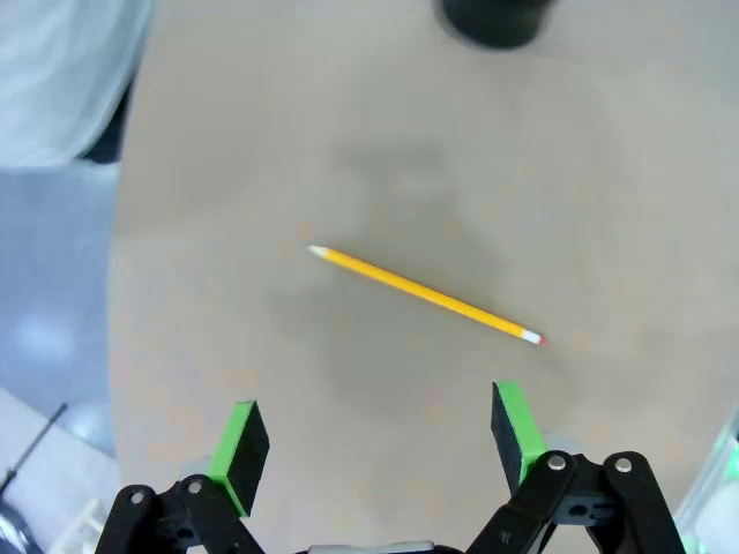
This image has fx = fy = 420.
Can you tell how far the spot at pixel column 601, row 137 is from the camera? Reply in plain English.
Estimated at 10.2 in.
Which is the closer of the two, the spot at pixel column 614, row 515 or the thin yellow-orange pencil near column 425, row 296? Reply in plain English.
The spot at pixel column 614, row 515 is closer to the camera.
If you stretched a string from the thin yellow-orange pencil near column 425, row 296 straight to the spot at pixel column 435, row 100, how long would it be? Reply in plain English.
I'd say 5.4 in.
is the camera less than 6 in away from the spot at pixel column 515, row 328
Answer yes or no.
No
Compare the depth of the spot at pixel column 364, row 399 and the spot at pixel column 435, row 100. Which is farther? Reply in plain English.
The spot at pixel column 364, row 399 is the more distant one.
